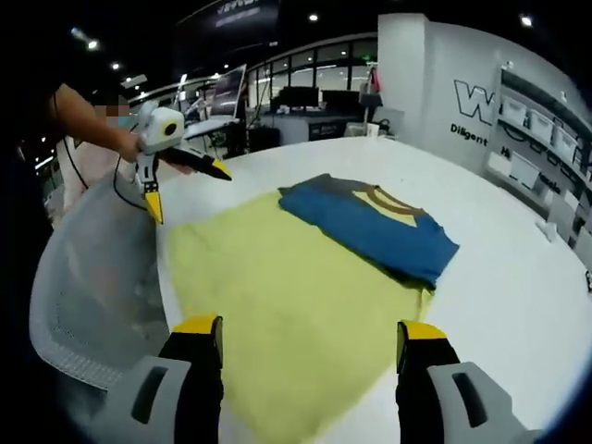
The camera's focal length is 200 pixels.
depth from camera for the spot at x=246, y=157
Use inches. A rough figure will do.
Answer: ~25in.
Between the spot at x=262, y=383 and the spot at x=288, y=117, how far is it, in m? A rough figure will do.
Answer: ~2.59m.
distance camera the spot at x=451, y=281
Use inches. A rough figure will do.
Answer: ~9in.
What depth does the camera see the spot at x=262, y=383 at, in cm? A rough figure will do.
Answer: ~13cm.
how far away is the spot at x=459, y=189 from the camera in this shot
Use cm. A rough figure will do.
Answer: ~49cm.
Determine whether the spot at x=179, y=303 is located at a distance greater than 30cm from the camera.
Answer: No.
